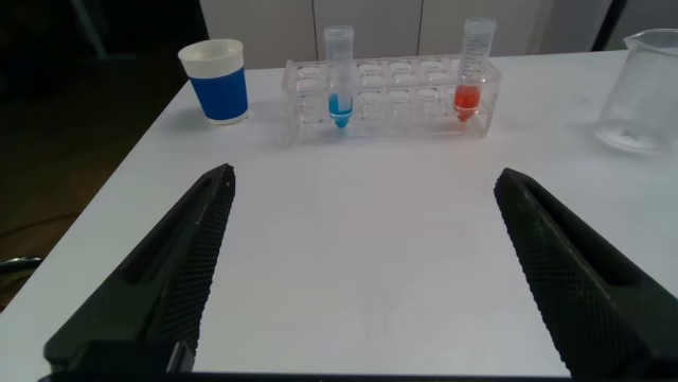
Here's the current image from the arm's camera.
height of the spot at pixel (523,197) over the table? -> Approximately 15.6 centimeters
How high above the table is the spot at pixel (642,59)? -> Approximately 8.9 centimeters
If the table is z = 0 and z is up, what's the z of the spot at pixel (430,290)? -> Approximately 0.0 centimeters
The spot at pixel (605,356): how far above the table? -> Approximately 15.3 centimeters
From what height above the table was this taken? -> Approximately 22.7 centimeters
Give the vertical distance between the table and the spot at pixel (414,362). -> Approximately 0.0 centimeters
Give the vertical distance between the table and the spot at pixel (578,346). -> Approximately 14.7 centimeters
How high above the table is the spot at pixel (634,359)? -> Approximately 15.9 centimeters
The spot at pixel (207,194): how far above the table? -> Approximately 16.4 centimeters
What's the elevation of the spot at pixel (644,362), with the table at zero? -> Approximately 16.1 centimeters
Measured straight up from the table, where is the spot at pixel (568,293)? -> Approximately 15.3 centimeters
